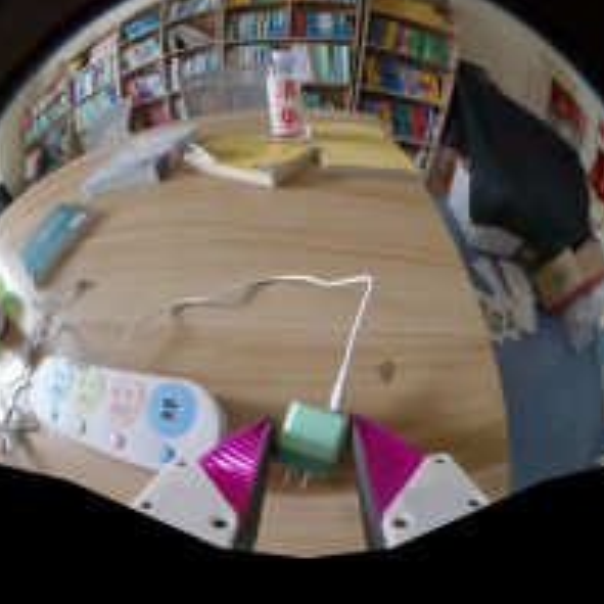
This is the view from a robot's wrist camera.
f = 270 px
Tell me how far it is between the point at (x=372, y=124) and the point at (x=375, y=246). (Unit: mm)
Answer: 516 mm
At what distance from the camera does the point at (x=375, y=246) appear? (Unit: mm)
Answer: 303 mm
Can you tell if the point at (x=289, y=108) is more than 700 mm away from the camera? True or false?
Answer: false
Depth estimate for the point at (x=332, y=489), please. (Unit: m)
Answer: 0.159 m
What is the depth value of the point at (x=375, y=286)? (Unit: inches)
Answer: 10.6 in
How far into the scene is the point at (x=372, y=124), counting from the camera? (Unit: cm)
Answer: 58.8 cm
